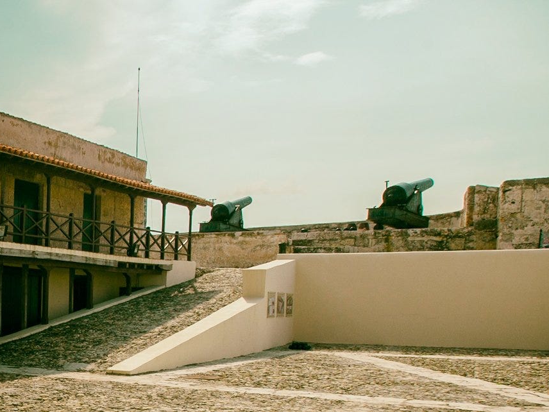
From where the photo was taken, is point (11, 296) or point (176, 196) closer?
point (11, 296)

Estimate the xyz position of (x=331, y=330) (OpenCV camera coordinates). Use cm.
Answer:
(130, 286, 1606)

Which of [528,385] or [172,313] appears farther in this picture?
[172,313]

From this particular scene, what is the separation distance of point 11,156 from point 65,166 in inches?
50.1

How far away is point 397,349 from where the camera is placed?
48.0 ft

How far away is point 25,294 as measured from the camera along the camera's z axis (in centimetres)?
1575

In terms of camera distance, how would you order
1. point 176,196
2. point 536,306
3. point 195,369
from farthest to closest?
point 176,196
point 536,306
point 195,369

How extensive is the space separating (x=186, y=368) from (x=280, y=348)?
3691 mm

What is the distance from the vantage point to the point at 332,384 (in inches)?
390

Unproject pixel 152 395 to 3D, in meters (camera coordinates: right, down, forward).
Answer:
(-1.58, 2.45, 9.09)

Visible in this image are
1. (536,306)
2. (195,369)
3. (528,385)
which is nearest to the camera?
(528,385)

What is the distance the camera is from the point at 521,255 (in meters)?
14.4

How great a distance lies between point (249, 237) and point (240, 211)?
3.90m

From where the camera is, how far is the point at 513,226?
17.0m

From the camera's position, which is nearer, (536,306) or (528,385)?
(528,385)

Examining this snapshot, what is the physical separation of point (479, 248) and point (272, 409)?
11.0m

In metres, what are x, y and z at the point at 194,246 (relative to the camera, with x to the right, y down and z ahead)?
(-2.68, 1.36, 23.40)

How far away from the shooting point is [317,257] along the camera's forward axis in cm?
1631

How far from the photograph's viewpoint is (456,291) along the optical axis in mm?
14962

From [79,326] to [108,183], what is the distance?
13.1 ft

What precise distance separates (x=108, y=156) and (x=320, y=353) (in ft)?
33.5

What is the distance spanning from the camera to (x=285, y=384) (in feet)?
32.5

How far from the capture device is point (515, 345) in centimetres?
1426
